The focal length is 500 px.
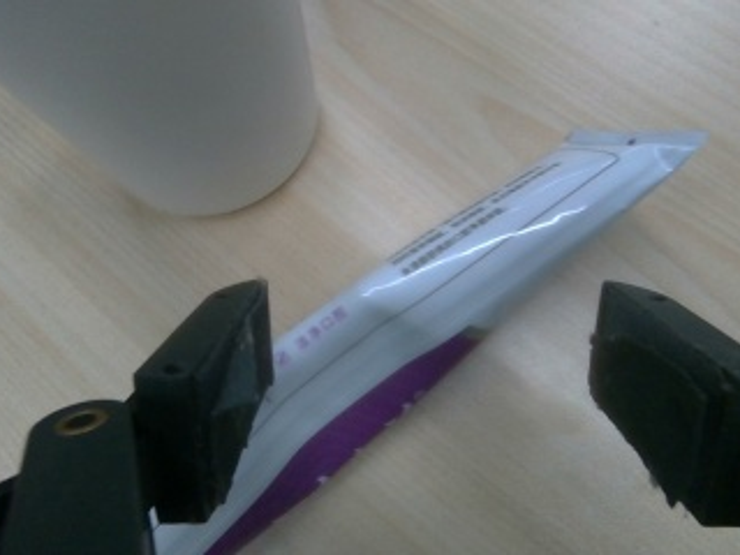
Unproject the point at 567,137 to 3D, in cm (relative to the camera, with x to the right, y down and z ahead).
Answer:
(6.3, -4.5, 15.8)

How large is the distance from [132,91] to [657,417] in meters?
0.111

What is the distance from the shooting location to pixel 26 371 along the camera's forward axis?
15.0cm

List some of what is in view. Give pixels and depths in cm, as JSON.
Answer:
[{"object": "tube", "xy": [498, 232], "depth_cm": 13.3}, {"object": "cup", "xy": [163, 93], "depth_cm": 10.3}]

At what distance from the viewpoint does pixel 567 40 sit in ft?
0.554

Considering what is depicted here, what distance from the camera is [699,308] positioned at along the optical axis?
0.461 feet

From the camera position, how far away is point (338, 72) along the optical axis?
17.1 cm

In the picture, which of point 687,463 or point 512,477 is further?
point 512,477

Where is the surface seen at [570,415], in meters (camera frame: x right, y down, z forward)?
(0.055, 0.038, 0.135)

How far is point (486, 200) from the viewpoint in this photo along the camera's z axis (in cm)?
14.4

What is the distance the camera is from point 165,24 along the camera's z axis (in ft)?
0.293

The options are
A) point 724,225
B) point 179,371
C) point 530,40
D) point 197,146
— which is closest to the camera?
point 179,371

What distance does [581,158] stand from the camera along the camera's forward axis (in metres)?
0.141

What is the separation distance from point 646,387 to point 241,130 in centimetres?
10.4

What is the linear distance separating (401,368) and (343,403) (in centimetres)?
1.8

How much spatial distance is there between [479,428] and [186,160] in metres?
0.104

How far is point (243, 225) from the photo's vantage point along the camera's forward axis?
0.158 metres
